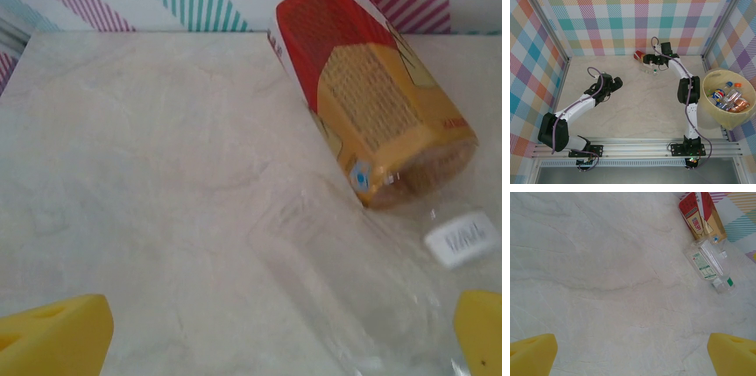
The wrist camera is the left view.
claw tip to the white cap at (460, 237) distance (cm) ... 10
